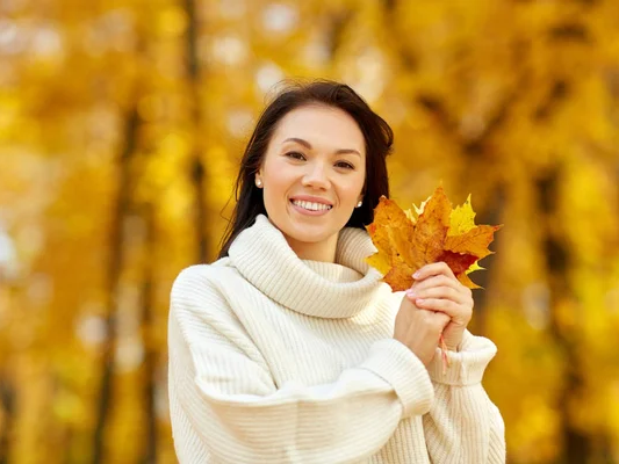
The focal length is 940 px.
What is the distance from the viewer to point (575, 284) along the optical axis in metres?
8.77

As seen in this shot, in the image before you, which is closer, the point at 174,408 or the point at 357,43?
the point at 174,408

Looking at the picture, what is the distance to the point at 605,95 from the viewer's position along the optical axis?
7.72 meters

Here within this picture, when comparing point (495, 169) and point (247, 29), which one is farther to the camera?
point (247, 29)

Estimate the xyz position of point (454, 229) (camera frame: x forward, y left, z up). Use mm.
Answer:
(2058, -319, 6)

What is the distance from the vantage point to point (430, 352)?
2.03 meters

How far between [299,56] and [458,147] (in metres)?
1.40

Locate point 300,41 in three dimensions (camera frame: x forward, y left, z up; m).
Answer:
(6.55, 0.07, 1.34)

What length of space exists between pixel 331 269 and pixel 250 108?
13.6 ft

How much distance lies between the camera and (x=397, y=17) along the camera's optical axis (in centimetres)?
602

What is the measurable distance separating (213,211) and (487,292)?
2309 mm

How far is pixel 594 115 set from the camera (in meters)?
6.12

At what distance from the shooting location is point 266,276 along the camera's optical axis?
217 centimetres

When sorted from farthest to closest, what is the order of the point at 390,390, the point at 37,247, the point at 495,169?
the point at 37,247
the point at 495,169
the point at 390,390

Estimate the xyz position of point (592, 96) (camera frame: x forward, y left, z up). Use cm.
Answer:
(608, -183, 88)

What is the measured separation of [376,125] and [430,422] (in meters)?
0.74

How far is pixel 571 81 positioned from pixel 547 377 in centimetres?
317

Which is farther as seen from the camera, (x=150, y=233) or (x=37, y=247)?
(x=37, y=247)

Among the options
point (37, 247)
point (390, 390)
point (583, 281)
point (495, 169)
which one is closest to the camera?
point (390, 390)

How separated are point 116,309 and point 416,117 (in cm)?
450

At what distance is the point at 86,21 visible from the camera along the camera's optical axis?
6866 mm

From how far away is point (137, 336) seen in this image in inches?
336

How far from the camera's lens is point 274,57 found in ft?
20.6
